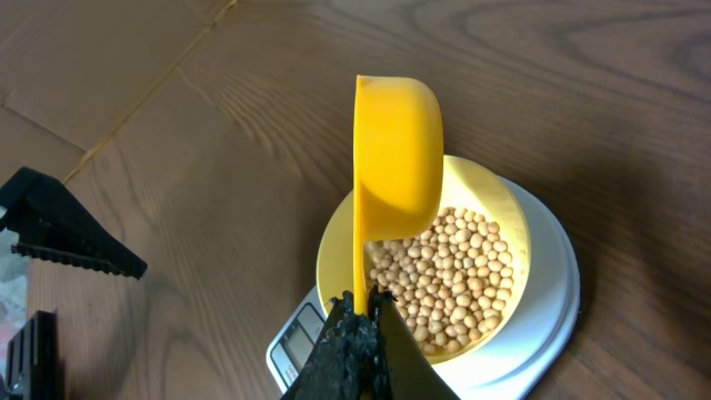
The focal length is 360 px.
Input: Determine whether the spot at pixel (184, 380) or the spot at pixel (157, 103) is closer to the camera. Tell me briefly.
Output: The spot at pixel (184, 380), I think.
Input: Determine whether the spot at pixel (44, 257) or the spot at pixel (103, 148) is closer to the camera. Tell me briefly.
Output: The spot at pixel (44, 257), I think.
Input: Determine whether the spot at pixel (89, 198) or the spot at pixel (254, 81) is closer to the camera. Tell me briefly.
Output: The spot at pixel (254, 81), I think.
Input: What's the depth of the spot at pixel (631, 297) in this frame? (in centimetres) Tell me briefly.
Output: Looks like 20.2 cm.
